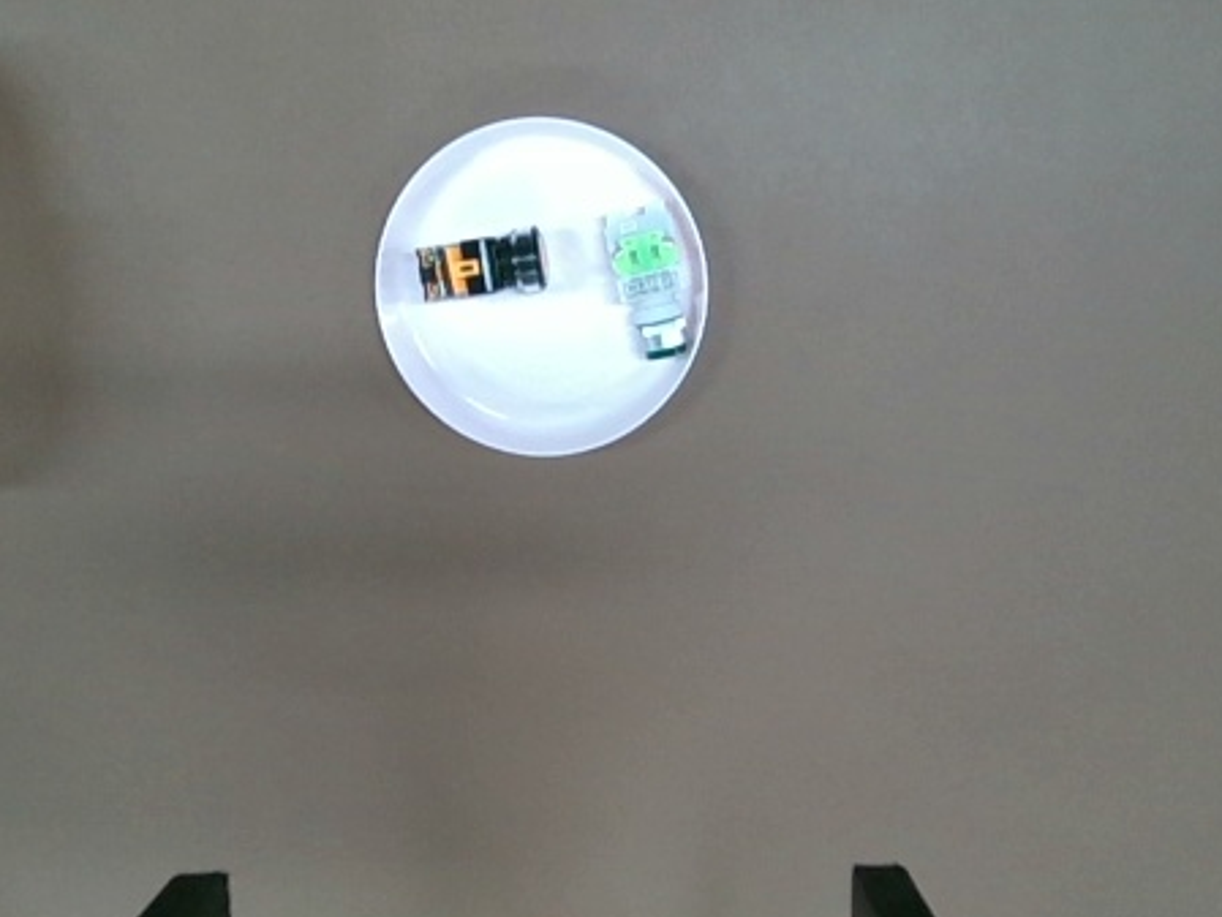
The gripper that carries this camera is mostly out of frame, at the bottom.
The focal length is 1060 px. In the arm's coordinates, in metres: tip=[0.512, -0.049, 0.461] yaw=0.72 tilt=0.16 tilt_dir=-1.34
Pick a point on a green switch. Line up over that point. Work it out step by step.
Green switch: pixel (649, 276)
Spot straight below the gripper: (641, 409)
Offset right in the picture ~ 0.006 m
Offset up in the picture ~ 0.075 m
Picture right, in the arm's axes = (cos(yaw), sin(yaw)) = (cos(0.72), sin(0.72)) = (0.752, 0.659)
Picture up, in the arm's axes = (-sin(yaw), cos(yaw)) = (-0.659, 0.752)
Move = offset right * picture right + offset up * picture up = 0.006 * (0.752, 0.659) + 0.075 * (-0.659, 0.752) = (-0.045, 0.060) m
Goal = tip + move = (0.512, -0.049) + (-0.045, 0.060) = (0.467, 0.011) m
Length of the move = sqrt((-0.045)**2 + 0.060**2) = 0.075 m
Already lined up (within 0.02 m)? 0.075 >= 0.02, so no
